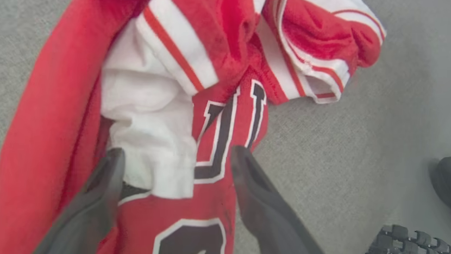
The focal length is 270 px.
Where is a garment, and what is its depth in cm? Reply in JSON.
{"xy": [224, 38], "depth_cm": 11.1}
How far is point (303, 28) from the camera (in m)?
0.15
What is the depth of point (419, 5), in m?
0.29
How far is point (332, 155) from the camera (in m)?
0.20
